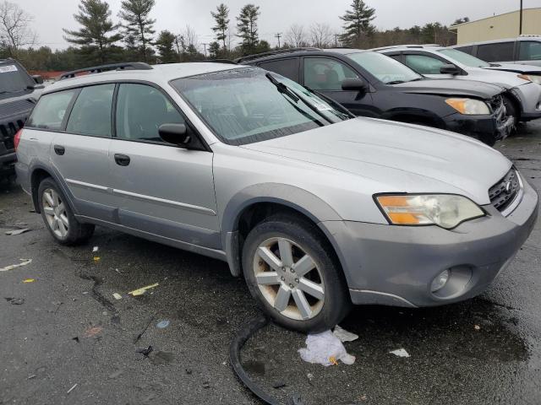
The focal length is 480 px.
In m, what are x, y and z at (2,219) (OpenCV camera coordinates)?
(-3.56, 0.23, 6.43)

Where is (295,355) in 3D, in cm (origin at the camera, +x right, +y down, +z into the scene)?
(14, 89, 279)

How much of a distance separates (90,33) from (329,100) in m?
63.1

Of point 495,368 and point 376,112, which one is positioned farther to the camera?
point 376,112

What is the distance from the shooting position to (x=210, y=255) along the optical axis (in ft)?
11.2

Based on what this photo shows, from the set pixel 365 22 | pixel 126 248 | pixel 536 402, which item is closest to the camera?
pixel 536 402

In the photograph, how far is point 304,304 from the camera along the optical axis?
290 centimetres

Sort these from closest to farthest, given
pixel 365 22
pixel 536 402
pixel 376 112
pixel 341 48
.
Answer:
pixel 536 402, pixel 376 112, pixel 341 48, pixel 365 22

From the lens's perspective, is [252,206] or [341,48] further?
[341,48]

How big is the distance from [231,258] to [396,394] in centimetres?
136

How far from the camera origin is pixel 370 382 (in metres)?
2.51

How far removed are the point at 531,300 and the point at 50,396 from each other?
9.76 feet

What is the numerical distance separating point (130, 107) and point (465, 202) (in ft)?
8.78

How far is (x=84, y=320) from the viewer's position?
3.40 m

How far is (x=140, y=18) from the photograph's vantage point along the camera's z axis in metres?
62.0

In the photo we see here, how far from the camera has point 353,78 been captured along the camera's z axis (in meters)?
6.31

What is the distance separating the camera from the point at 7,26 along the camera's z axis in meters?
58.4

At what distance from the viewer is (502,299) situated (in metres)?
3.21

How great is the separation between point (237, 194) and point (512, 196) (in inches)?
66.8

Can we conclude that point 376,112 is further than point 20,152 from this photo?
Yes

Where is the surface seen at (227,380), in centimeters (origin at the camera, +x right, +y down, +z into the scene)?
(-23, 97, 262)

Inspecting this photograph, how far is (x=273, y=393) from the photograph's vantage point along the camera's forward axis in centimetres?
247

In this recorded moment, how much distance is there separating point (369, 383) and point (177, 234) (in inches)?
69.2
